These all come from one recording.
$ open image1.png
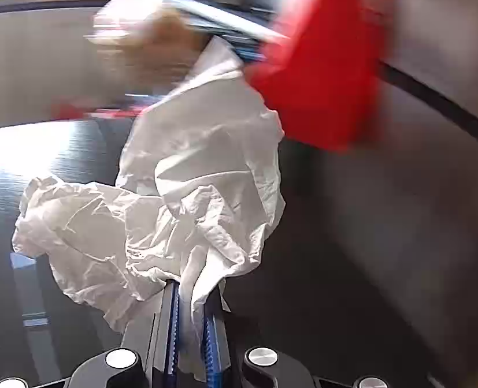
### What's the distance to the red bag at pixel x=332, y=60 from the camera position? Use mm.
approximately 809 millimeters

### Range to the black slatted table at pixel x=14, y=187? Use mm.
approximately 367 millimeters

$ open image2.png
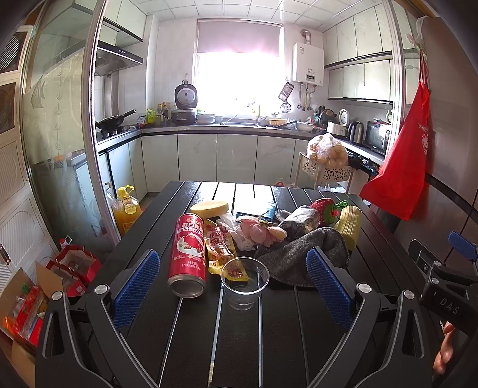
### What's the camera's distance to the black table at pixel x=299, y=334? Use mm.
approximately 192 millimeters

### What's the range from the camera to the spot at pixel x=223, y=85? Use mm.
approximately 1885 millimeters

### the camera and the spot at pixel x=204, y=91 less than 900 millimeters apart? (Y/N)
N

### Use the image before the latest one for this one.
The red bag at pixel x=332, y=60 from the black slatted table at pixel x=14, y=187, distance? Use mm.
approximately 741 millimeters

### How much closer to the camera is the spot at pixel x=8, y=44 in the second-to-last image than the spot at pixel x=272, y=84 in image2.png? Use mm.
619 millimeters

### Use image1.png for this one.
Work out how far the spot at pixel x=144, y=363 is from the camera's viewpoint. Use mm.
approximately 76 millimeters

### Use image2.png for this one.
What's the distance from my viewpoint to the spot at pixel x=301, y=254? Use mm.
approximately 271 millimeters

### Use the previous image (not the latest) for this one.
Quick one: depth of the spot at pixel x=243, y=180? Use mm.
approximately 124 millimeters

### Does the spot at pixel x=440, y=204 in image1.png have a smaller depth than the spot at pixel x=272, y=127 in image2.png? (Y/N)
Y

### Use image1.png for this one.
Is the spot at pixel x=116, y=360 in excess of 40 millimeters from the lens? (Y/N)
Y

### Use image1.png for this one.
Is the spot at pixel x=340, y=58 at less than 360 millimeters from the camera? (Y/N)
N

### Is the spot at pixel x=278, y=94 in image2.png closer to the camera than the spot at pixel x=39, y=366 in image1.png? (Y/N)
N

